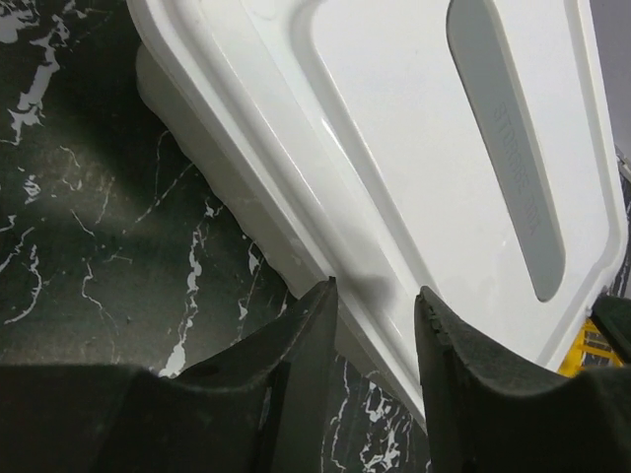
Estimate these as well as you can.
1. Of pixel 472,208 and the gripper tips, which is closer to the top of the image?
Pixel 472,208
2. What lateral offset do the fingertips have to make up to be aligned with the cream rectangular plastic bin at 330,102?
Left: 1.4 cm
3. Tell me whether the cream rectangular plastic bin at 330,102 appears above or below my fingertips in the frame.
Above
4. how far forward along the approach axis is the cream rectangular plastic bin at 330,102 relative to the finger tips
Approx. 4.0 cm
